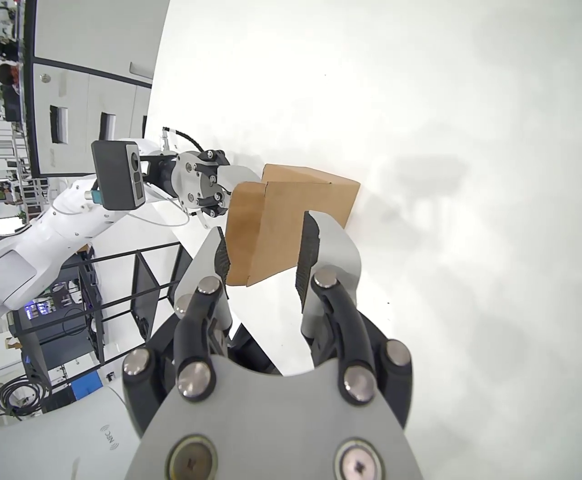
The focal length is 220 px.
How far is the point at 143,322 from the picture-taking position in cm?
146.8

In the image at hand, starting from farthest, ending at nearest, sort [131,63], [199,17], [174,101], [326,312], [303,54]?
[131,63], [174,101], [199,17], [303,54], [326,312]

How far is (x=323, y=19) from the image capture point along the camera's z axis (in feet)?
0.798

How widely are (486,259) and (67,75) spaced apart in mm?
957

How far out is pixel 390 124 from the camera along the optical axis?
222mm

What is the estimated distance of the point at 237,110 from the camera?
355 millimetres

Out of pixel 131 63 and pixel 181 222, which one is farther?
pixel 131 63

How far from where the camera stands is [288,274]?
0.344 m

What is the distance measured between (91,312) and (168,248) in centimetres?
110.0

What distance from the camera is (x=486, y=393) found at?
0.655 feet

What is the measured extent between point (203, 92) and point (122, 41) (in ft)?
1.487

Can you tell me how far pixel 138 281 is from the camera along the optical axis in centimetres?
151.3

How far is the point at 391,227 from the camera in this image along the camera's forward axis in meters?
0.241

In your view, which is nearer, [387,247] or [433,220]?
[433,220]

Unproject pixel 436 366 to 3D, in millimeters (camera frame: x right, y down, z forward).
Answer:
(175, 146, 229)

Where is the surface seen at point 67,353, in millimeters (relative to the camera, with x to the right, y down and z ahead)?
(-3157, 1778, 3095)

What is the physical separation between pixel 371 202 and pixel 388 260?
69mm

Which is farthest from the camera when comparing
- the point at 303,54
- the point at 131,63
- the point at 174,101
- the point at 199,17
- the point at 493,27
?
the point at 131,63

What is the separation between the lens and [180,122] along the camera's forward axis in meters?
0.458

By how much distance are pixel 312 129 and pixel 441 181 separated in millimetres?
162

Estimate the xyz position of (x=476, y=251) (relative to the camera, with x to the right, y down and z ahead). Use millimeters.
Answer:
(185, 16, 193)

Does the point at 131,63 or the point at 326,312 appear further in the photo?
the point at 131,63

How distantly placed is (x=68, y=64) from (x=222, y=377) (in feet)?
2.862
